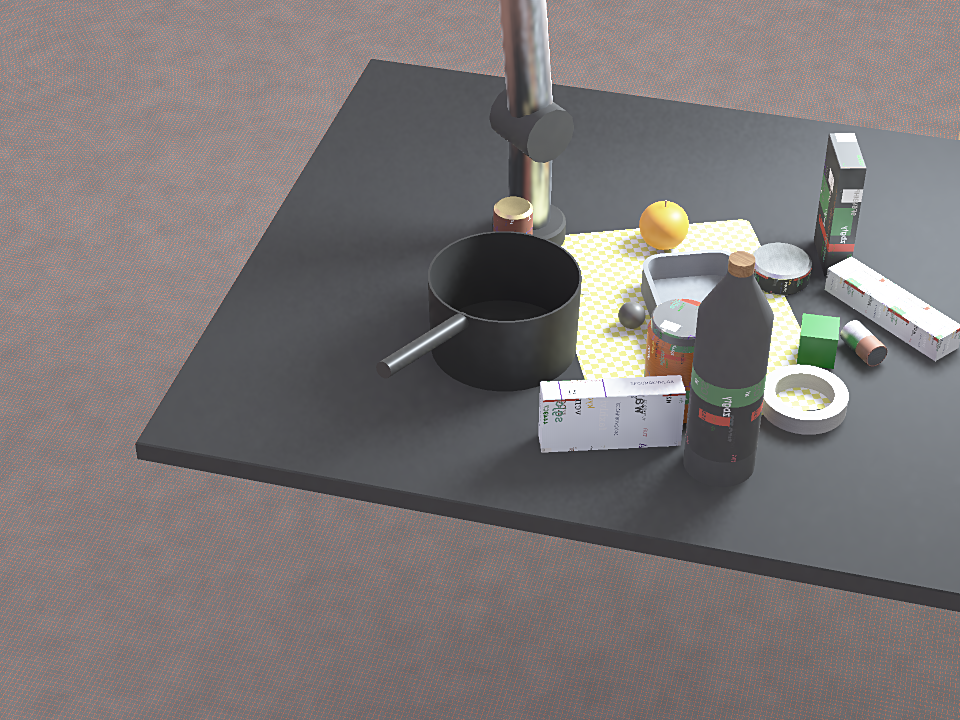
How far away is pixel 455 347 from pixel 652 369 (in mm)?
257

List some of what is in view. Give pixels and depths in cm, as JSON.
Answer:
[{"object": "box", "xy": [893, 308], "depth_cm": 252.7}, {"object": "ball", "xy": [631, 315], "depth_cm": 252.4}]

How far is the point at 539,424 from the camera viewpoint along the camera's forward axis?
2359 mm

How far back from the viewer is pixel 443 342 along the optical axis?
7.710ft

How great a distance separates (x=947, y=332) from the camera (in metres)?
2.487

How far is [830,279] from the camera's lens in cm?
260.2

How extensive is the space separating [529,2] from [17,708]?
1.487 metres

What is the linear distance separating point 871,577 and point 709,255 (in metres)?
0.602

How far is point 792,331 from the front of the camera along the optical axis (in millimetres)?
2547

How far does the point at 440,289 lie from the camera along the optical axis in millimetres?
2517

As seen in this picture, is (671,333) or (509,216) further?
(509,216)

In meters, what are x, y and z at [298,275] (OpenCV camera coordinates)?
(-0.253, -0.118, 2.640)

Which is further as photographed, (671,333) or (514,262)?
(514,262)

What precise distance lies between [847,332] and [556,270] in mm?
394

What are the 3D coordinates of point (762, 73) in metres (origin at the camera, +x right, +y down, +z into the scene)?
(0.707, -0.717, 4.733)

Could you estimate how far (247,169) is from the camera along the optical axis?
4.377 metres

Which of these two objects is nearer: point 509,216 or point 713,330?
point 713,330

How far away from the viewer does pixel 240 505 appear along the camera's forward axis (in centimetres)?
349.4
